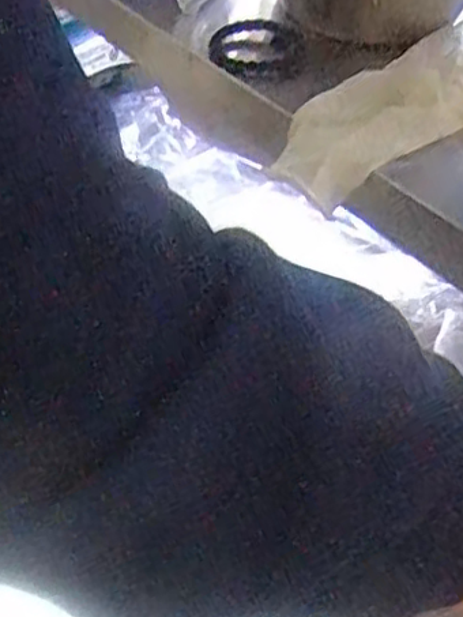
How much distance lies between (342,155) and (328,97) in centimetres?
4.5

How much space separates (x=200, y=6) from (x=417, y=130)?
216 millimetres

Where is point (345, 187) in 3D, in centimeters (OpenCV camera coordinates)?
(6.9, -7.3, 50.8)

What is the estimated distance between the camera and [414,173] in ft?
2.522

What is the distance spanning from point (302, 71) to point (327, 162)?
111 mm

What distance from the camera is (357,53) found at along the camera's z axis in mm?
584

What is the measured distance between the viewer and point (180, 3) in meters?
0.613

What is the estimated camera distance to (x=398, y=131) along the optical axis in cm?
50.5

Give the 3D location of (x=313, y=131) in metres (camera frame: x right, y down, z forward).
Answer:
(0.051, -0.110, 0.524)

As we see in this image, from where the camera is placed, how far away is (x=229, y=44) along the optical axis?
1.936 feet

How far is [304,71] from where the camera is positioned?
23.09 inches

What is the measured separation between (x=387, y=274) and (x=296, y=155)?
0.309 metres

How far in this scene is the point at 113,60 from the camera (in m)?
1.038

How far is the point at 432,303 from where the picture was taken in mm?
736

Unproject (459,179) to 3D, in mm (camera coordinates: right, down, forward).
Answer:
(213, -118, 777)

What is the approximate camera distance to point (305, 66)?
58.8cm
